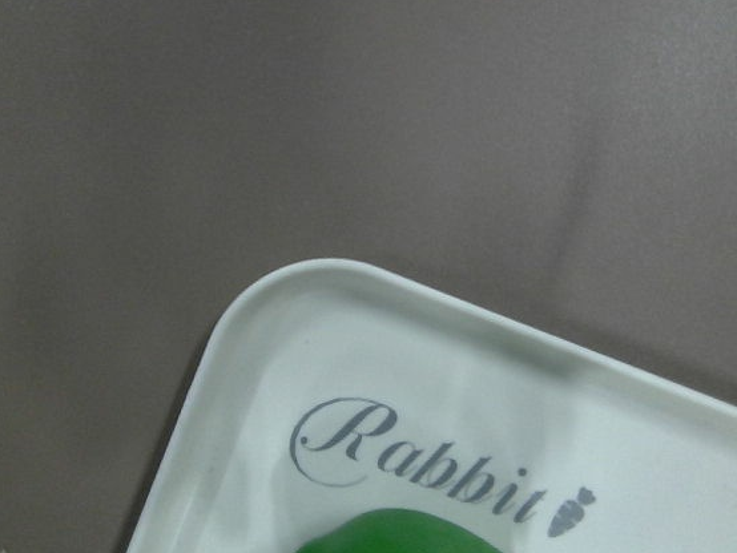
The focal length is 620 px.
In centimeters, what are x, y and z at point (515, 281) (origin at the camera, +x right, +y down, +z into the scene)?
(4.4, 0.1, 18.5)

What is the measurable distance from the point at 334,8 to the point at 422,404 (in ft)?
0.400

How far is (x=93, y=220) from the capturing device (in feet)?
0.609

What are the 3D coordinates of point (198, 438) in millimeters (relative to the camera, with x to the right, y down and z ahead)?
(-48, 46, 177)

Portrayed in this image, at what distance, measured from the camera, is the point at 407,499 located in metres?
0.182

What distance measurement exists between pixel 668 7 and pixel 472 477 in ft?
0.506

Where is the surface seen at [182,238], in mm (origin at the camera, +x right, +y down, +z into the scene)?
(-55, -11, 186)

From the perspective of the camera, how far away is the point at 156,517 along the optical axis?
0.175m

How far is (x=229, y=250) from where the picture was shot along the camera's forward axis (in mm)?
185

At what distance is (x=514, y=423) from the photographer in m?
0.183

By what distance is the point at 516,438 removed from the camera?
0.183 metres

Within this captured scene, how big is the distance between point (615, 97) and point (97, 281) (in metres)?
0.165

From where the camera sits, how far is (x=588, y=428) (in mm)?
183

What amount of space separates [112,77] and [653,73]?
163 mm

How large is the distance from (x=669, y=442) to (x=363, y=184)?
0.119m

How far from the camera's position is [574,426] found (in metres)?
0.183

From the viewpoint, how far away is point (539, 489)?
18.2 centimetres

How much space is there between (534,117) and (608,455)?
0.339ft
